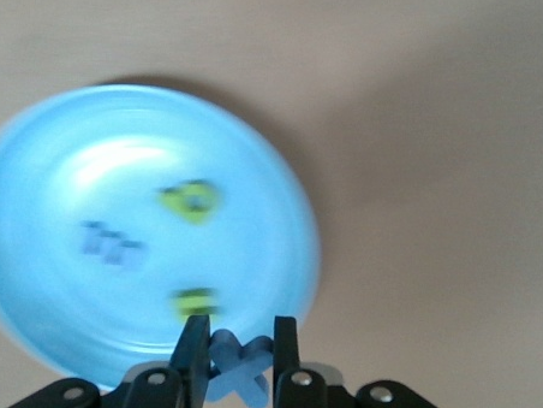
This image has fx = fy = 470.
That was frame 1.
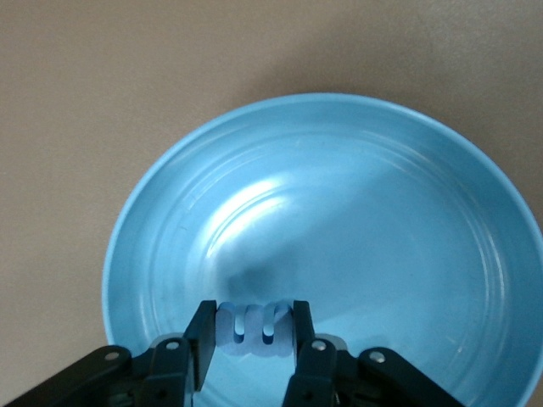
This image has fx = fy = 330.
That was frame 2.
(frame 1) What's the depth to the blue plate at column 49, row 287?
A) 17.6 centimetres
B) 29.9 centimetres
B
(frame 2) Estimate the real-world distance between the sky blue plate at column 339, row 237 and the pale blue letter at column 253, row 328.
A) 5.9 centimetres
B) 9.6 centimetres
A
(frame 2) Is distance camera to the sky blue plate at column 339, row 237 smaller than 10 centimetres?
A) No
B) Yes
A
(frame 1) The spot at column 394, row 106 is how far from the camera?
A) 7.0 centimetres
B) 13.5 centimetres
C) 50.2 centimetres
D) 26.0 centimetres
D
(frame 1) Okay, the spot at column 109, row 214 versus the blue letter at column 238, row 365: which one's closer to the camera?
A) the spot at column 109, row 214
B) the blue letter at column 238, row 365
B
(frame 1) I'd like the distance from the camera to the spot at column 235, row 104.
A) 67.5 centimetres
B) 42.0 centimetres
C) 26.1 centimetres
C
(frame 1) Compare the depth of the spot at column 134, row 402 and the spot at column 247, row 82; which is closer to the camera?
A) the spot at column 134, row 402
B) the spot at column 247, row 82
A
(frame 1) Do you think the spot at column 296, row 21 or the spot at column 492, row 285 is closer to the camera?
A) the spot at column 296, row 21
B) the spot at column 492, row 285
A
